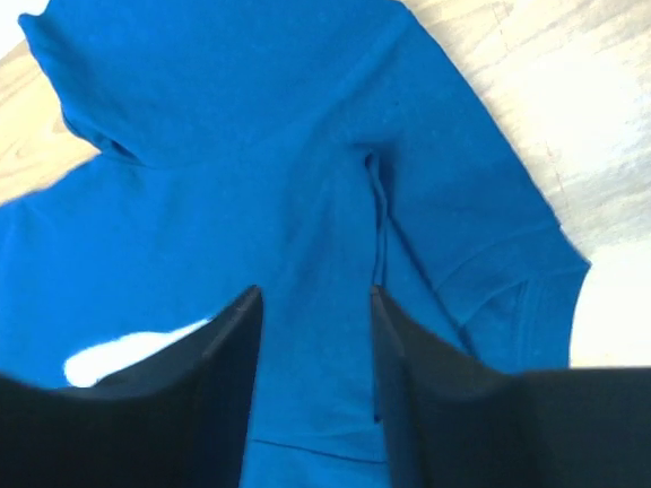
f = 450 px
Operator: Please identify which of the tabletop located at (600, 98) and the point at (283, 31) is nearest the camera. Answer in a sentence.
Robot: It looks like the tabletop located at (600, 98) is nearer.
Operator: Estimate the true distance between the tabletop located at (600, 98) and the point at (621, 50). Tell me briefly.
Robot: Around 2.1 centimetres, point to point.
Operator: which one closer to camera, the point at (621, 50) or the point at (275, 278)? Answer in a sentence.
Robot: The point at (621, 50) is closer to the camera.
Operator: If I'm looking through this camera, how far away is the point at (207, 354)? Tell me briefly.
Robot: Approximately 9.0 centimetres.
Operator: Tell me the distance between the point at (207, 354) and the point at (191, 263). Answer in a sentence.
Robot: It's about 19.9 centimetres.
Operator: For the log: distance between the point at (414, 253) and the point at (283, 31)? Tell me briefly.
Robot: Around 13.6 centimetres.
